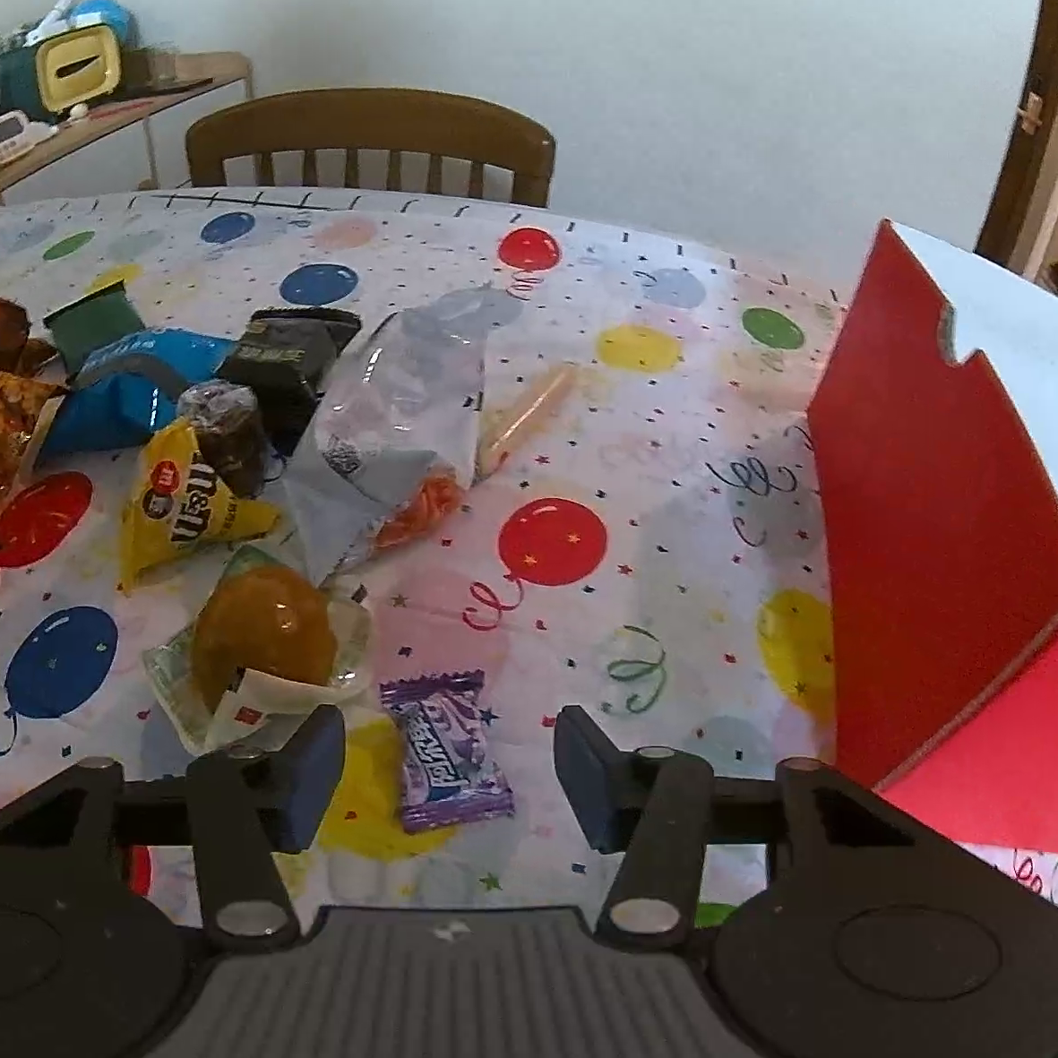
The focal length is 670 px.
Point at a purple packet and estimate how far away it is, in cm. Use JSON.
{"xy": [453, 782], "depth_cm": 16.5}
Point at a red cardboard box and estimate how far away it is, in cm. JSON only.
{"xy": [995, 442], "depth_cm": 12.1}
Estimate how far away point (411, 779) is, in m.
0.166
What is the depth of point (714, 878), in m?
0.150
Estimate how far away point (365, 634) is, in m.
0.194
